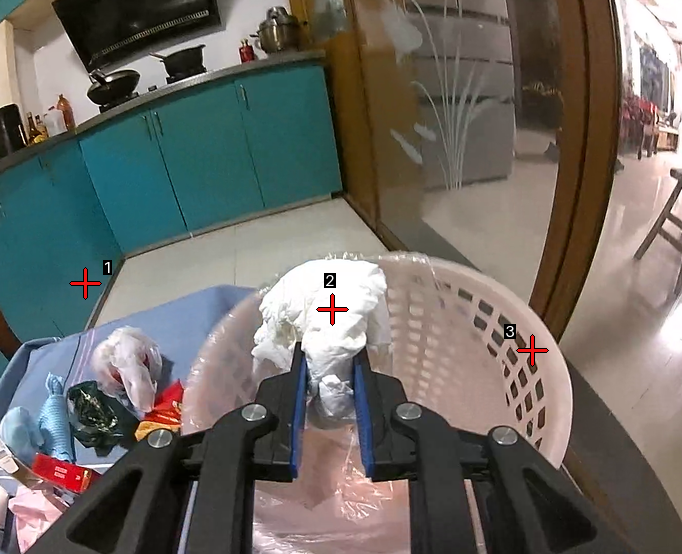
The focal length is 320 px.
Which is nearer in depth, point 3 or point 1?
Point 3.
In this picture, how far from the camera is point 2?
Around 0.119m.
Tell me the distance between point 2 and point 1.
Around 1.431m.
